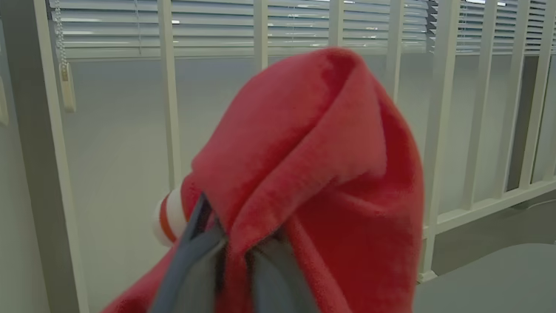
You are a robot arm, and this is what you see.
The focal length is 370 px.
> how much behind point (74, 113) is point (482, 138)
2ft
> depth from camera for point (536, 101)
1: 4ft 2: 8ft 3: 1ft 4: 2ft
1
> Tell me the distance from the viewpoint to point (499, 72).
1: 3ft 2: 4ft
2
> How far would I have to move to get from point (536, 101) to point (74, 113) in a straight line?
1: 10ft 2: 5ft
2
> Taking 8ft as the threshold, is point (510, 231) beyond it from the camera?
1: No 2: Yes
1
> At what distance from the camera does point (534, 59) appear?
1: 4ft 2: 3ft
1
